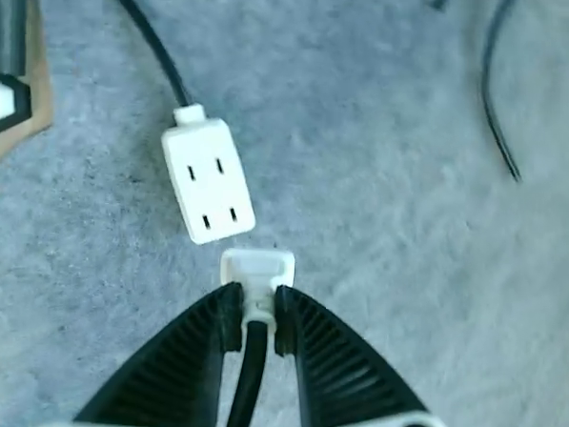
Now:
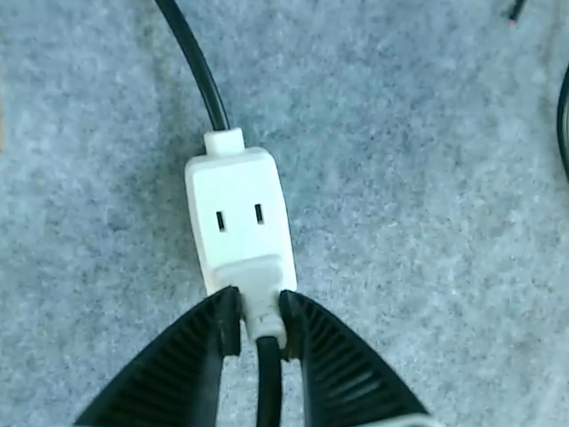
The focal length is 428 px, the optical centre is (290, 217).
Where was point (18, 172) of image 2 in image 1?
[64, 139]
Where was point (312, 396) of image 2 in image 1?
on the gripper
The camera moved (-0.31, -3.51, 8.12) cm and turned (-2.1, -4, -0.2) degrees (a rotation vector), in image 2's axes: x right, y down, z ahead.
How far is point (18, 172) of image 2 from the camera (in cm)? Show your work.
Same point in image 1: (64, 139)
Lens distortion: small
Corrected for the turn = (64, 139) rotated by (2.1, 4, 0.2) degrees = (100, 125)
Parallax in x = 100 − 18 = 82 px
Pixels from centre = 100 − 290 = -190 px
Depth = (focal length × move right − pixels from centre × move ahead) / parallax = (428 × (-0.31) − (-190) × 8.12) / 82 = (-132.68 − (-1542.8)) / 82 = 1410.12 / 82 = 17.2 cm
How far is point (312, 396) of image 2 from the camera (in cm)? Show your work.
Same point in image 1: it moves with the camera, so can't triangulate
Depth by eye ≈ 8.7 cm
